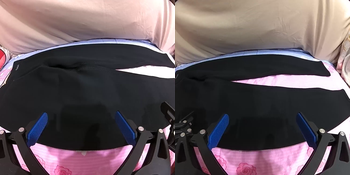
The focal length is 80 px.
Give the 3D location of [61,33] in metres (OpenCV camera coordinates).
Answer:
(-0.114, -0.250, 0.309)

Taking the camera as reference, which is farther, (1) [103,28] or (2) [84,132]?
(1) [103,28]

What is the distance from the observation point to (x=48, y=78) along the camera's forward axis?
20.2cm

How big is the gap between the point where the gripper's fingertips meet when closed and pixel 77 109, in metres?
0.03

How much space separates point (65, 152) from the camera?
0.351 feet

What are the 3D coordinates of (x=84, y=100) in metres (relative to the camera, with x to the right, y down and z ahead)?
(-0.007, 0.027, 0.169)

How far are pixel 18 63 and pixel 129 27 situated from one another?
559mm

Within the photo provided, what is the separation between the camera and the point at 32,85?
0.635ft

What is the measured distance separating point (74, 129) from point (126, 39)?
486 millimetres

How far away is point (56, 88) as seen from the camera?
0.619 ft

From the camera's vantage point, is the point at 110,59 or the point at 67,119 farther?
the point at 110,59

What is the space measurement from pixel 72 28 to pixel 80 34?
53 mm

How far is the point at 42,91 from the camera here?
0.18 meters

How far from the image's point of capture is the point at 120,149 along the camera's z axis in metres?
0.11

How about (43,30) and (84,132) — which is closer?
(84,132)

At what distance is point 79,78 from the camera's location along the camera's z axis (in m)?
0.20

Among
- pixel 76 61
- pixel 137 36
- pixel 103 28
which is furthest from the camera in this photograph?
pixel 137 36

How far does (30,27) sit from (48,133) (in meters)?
0.43

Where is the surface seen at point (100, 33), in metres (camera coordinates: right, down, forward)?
(0.065, -0.245, 0.319)

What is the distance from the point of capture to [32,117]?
145 millimetres

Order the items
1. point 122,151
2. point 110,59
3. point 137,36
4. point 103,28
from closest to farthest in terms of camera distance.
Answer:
point 122,151 → point 110,59 → point 103,28 → point 137,36

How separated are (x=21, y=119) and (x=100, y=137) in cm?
18.2

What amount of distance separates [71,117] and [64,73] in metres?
0.12

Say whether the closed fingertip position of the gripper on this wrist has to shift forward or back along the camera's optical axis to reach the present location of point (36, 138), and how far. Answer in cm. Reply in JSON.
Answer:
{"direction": "back", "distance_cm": 6.4}

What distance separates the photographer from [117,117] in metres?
0.11

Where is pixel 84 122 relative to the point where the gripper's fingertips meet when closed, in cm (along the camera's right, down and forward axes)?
(0.7, 3.0, 1.2)

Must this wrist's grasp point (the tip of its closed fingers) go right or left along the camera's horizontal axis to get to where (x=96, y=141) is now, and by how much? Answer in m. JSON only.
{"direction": "right", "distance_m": 0.029}
